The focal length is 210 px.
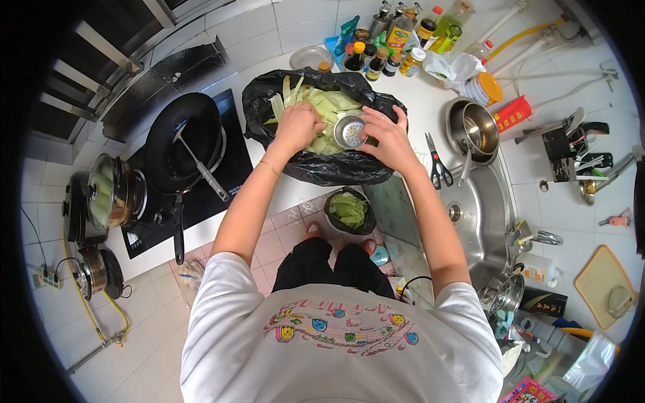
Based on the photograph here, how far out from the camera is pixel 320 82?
43.7cm

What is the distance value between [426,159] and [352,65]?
1.234ft

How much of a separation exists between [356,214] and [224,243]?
33.87 inches

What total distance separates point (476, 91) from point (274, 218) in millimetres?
1317

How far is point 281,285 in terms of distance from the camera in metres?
0.531

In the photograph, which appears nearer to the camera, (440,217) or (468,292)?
(468,292)

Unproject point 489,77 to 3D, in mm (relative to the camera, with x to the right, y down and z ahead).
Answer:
(578, -488, 489)

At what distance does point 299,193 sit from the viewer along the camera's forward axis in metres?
0.601

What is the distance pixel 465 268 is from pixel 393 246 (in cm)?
102.2

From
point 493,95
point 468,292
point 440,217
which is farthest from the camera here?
point 493,95

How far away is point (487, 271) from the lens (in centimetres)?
77.2

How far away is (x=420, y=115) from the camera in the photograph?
25.06 inches

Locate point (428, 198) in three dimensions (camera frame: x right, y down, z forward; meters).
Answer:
(0.177, -0.017, 0.365)

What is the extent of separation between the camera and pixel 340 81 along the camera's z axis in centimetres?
42.6

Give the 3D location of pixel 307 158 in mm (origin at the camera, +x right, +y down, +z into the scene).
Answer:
(-61, -109, 449)

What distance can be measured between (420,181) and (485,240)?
77.2cm

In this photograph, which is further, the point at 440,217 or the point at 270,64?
the point at 270,64

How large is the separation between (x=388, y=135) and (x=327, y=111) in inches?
8.11

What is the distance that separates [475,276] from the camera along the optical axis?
0.797 metres

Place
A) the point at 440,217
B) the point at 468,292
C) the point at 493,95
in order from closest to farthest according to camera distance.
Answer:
the point at 468,292, the point at 440,217, the point at 493,95

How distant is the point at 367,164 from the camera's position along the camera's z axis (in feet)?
1.493

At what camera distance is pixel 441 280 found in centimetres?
32.2

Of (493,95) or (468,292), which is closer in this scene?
(468,292)
